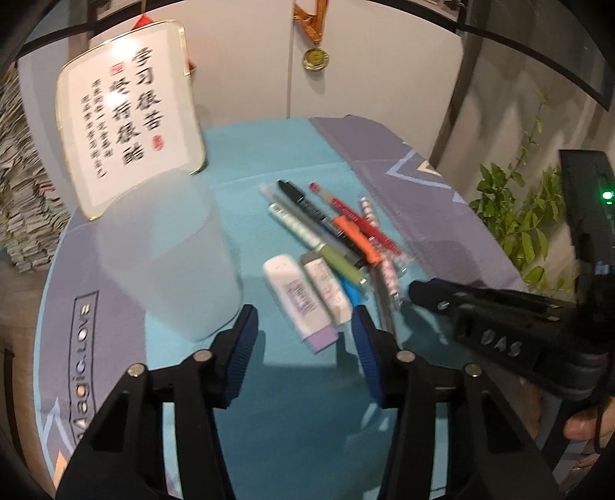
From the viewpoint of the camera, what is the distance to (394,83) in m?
0.521

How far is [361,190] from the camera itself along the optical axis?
27.3 cm

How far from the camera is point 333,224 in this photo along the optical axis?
0.213m

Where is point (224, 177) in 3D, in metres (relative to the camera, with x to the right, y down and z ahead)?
(-0.106, -0.092, 0.273)

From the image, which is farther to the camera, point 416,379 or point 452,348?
point 452,348

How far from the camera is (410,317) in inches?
6.96

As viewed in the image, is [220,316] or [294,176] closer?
[220,316]

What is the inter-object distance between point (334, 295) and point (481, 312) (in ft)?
0.356

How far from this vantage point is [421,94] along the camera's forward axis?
0.552 m

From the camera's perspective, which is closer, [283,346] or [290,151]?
[283,346]

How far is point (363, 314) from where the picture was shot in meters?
0.107

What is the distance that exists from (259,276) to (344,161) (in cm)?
21.0

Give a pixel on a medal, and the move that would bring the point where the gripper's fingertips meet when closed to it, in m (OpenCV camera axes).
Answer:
[315, 58], offset (0.016, -0.497, 0.295)

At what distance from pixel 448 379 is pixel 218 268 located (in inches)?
4.84

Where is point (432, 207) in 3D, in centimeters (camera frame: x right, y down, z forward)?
(15.9, -5.6, 26.9)

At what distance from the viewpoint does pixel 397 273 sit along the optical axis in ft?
0.665

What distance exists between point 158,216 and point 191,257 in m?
0.055

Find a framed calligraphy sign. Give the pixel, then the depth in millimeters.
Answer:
[126,126], 195 millimeters

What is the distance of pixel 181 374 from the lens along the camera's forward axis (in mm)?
63

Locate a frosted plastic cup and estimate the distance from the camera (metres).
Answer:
(168, 261), 0.088 metres
